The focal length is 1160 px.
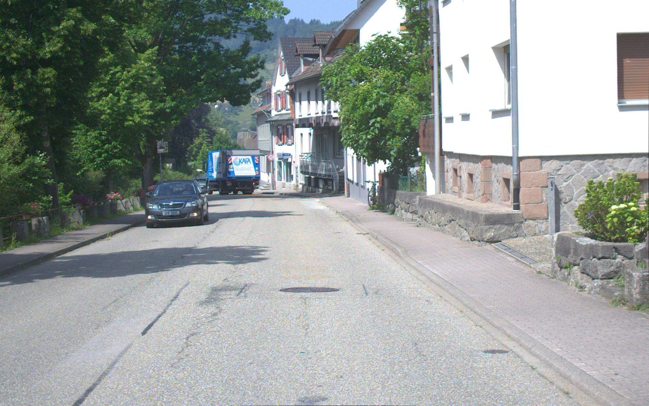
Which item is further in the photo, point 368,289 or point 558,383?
point 368,289

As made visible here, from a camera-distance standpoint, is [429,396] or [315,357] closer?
[429,396]

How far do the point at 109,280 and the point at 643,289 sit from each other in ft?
28.9

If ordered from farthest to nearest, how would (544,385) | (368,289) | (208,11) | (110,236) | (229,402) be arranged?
(208,11), (110,236), (368,289), (544,385), (229,402)

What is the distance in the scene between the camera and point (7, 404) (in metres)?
8.03

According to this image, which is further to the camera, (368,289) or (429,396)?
(368,289)

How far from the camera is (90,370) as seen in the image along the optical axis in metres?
9.31

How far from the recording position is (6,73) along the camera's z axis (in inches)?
1120

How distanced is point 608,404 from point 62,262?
1623cm

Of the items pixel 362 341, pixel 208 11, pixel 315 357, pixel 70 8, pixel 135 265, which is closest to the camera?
pixel 315 357

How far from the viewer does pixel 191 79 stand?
216 ft

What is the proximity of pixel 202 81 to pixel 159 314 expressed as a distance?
55.7 metres

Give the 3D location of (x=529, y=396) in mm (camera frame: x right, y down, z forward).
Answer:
(1466, 1390, 8204)

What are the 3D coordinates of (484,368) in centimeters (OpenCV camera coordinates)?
(135, 139, 959)

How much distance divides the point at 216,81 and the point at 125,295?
51.3m

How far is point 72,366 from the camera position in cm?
955

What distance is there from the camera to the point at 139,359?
389 inches

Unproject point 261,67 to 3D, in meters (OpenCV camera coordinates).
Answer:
(-3.63, -7.72, 68.67)

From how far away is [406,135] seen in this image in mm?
37491

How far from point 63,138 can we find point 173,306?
85.7 ft

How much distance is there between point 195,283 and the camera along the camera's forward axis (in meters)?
16.6

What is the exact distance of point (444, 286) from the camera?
16.5m

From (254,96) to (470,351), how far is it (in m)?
60.1
